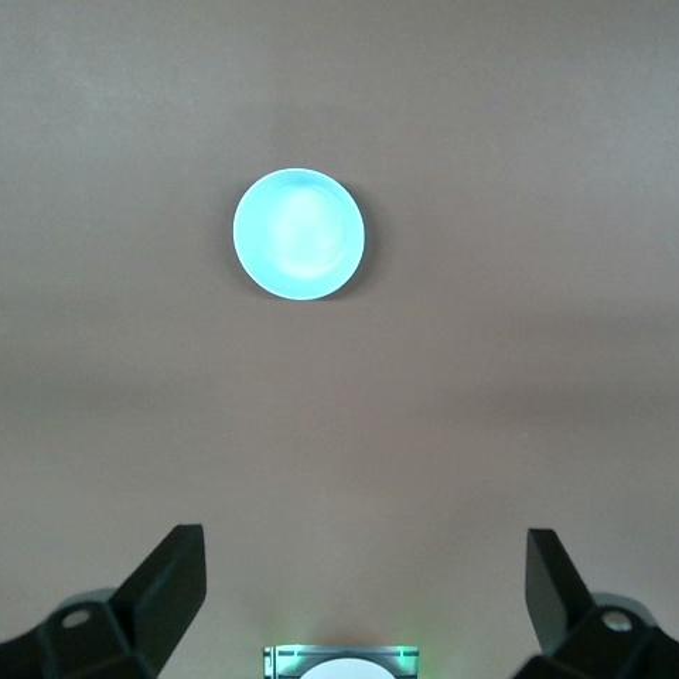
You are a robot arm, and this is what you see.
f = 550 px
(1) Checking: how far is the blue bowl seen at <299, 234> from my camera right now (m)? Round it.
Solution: 0.54 metres
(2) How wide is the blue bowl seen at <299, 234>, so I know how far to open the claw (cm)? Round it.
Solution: 12 centimetres
